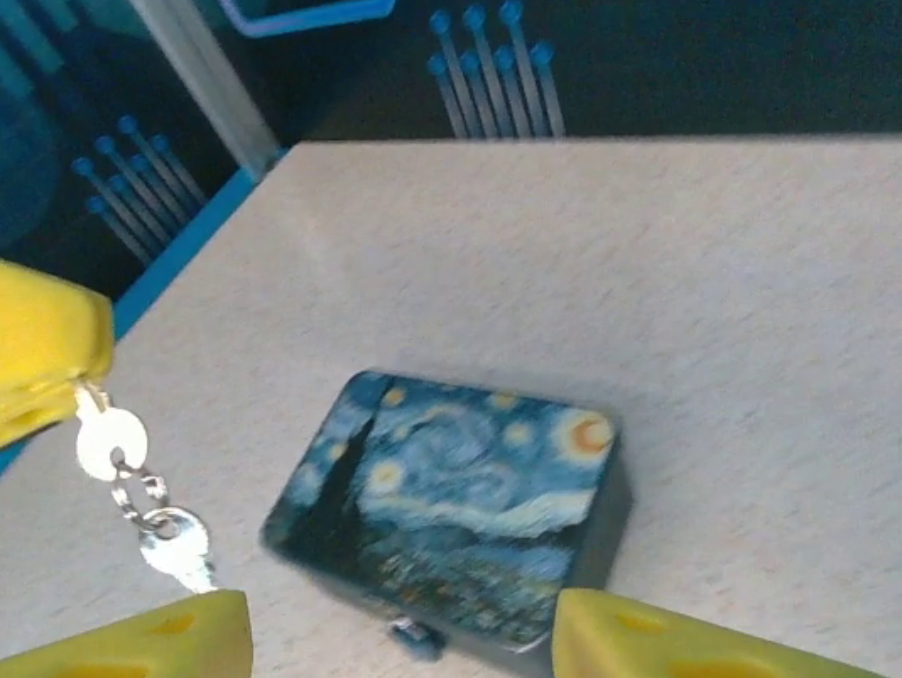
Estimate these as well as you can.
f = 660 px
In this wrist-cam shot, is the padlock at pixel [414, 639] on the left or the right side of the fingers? right
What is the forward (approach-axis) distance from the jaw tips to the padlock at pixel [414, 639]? 185mm
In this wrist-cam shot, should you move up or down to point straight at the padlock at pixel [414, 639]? down
